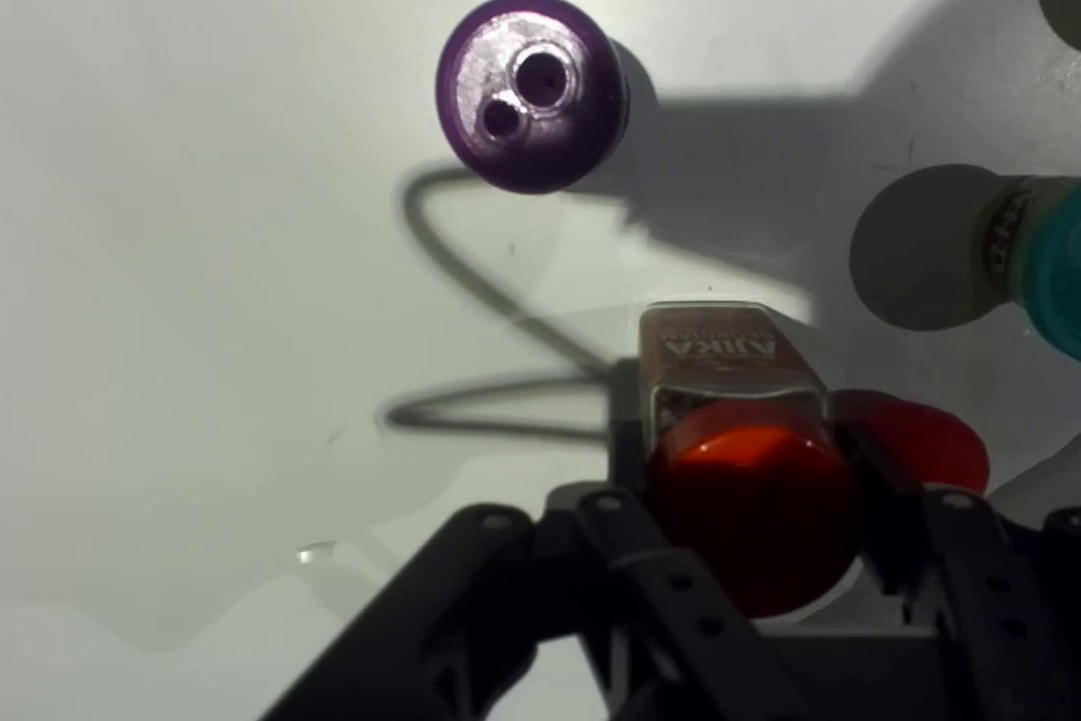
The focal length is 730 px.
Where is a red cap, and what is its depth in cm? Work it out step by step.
Location: (753, 492)
Edges: (684, 419), (841, 576)
Apparent span = sqrt((841 - 684)^2 + (576 - 419)^2) = 222 px
True span: about 4.4 cm
Distance from the camera = focal length * true span / apparent span = 730 * 4.4 / 222 = 14.5 cm
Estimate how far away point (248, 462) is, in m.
0.267
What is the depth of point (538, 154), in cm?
17.3
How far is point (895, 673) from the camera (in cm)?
8.9
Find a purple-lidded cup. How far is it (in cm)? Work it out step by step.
Location: (530, 83)
Edges: (436, 96), (627, 96)
Apparent span = 627 - 436 = 191 px
True span: about 4.4 cm
Distance from the camera = focal length * true span / apparent span = 730 * 4.4 / 191 = 16.8 cm
